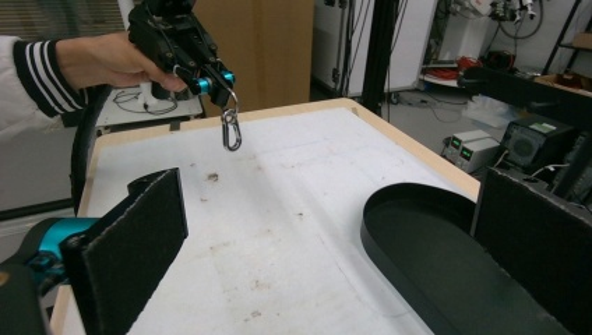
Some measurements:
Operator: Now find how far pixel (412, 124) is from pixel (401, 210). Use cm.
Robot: Approximately 197.4 centimetres
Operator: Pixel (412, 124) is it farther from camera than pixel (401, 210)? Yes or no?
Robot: Yes
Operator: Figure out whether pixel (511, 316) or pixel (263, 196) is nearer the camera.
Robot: Pixel (511, 316)
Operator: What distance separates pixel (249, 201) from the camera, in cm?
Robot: Approximately 42.3 centimetres
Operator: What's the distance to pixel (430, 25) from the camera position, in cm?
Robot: Approximately 241.3 centimetres
